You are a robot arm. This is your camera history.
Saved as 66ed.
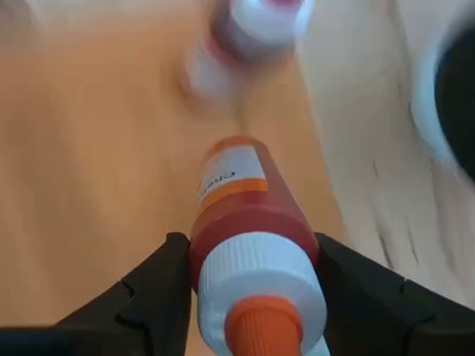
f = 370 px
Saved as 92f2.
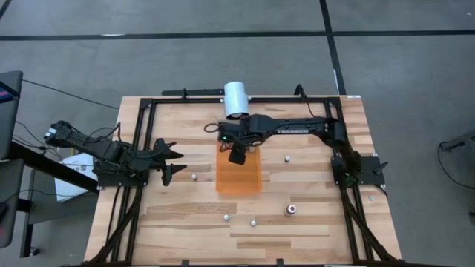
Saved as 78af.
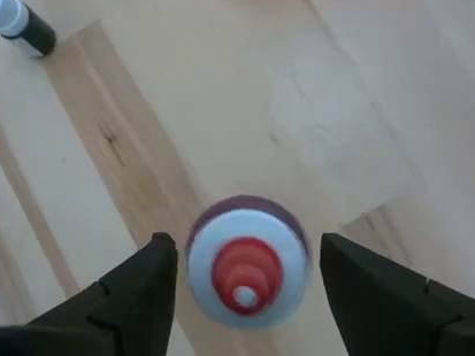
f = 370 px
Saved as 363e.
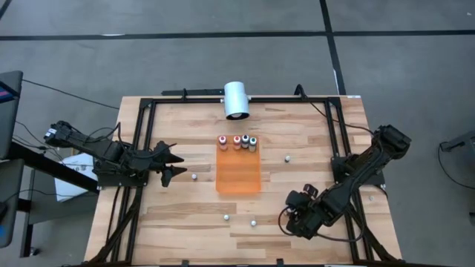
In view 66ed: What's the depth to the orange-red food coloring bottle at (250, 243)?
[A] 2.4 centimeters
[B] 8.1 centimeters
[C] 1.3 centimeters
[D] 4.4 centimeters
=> [B] 8.1 centimeters
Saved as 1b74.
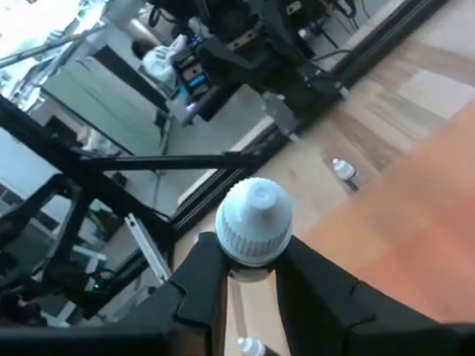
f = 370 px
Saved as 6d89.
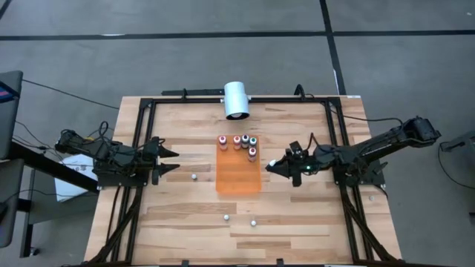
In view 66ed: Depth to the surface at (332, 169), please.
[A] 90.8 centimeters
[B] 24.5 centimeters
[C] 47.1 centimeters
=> [B] 24.5 centimeters
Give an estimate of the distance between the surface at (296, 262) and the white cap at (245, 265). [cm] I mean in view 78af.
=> 1.2 centimeters.
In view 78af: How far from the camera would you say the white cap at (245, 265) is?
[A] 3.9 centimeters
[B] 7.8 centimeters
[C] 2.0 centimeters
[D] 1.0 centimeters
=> [B] 7.8 centimeters
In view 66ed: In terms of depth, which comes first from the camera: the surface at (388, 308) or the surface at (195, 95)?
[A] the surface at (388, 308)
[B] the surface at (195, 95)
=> [A] the surface at (388, 308)
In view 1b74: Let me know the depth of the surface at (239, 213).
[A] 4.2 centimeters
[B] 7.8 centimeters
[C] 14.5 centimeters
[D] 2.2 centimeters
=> [B] 7.8 centimeters
